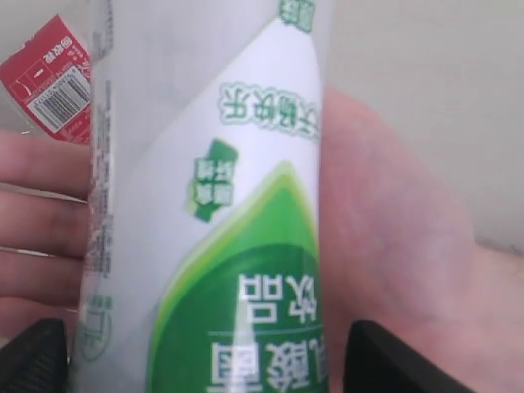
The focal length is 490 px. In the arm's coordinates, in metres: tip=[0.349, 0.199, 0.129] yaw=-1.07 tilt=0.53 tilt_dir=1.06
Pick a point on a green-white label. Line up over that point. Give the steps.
Green-white label: pixel (217, 250)
Where the gripper would land: (211, 357)
Gap right in the image ≈ 0.009 m
Gap up in the image ≈ 0.025 m
Image right, in the arm's axes = (cos(yaw), sin(yaw)) = (cos(-1.07), sin(-1.07)) = (0.480, -0.877)
Image up, in the arm's axes = (-sin(yaw), cos(yaw)) = (0.877, 0.480)
Move = gap right * image right + gap up * image up = 0.009 * (0.480, -0.877) + 0.025 * (0.877, 0.480) = (0.026, 0.004) m
New position = tip + move = (0.349, 0.199) + (0.026, 0.004) = (0.375, 0.203) m
Length of the move = sqrt(0.026^2 + 0.004^2) = 0.026 m
Lined up already (within 0.02 m)? 0.026 >= 0.02, so no
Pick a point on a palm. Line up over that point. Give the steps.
Palm: pixel (396, 229)
Where the gripper would land: (211, 357)
Gap right in the image ≈ 0.046 m
Gap up in the image ≈ 0.033 m
Image right, in the arm's axes = (cos(yaw), sin(yaw)) = (cos(-1.07), sin(-1.07)) = (0.480, -0.877)
Image up, in the arm's axes = (-sin(yaw), cos(yaw)) = (0.877, 0.480)
Move = gap right * image right + gap up * image up = 0.046 * (0.480, -0.877) + 0.033 * (0.877, 0.480) = (0.051, -0.025) m
New position = tip + move = (0.349, 0.199) + (0.051, -0.025) = (0.400, 0.174) m
Length of the move = sqrt(0.051^2 + (-0.025)^2) = 0.057 m
Lined up already (within 0.02 m)? 0.057 >= 0.02, so no
